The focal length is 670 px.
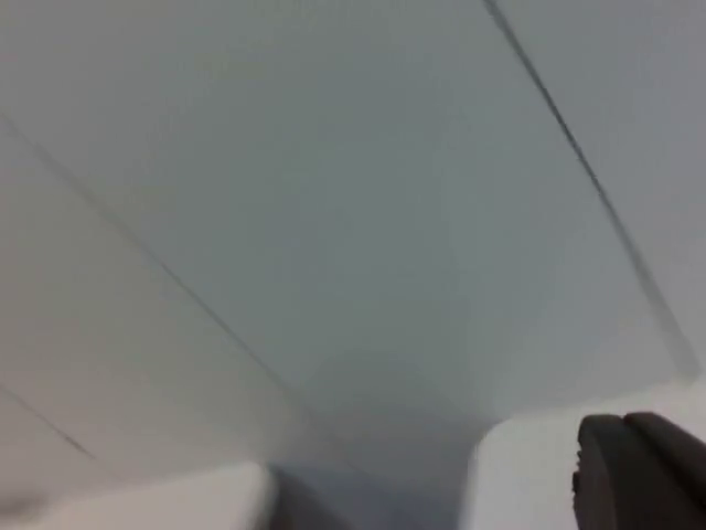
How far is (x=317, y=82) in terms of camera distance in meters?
0.468

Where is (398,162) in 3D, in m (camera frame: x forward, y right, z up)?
(0.505, 0.031, 0.085)

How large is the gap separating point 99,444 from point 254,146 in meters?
0.520

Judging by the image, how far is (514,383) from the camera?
654 mm

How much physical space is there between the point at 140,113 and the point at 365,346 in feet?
0.958

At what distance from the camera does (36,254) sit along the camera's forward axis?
2.086 ft

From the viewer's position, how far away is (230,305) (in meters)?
0.645

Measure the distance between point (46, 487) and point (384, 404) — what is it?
0.550 m

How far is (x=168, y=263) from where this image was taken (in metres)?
0.615

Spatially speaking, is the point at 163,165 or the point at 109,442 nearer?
the point at 163,165

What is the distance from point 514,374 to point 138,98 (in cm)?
40.9

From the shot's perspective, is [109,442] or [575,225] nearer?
[575,225]

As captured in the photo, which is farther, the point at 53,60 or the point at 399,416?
the point at 399,416

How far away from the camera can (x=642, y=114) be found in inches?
17.71

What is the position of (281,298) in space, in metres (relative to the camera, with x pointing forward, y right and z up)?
(0.625, -0.070, -0.020)

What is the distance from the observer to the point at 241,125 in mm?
502

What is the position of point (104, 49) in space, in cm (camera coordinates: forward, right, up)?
(47.6, -17.6, 15.9)

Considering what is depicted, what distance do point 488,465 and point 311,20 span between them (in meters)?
0.461

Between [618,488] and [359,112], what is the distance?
416 millimetres

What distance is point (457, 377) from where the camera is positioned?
2.170ft

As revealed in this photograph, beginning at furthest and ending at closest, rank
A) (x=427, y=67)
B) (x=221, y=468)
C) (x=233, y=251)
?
(x=221, y=468)
(x=233, y=251)
(x=427, y=67)

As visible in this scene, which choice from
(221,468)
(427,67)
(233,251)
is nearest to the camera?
(427,67)

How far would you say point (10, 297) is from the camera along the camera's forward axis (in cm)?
68.9
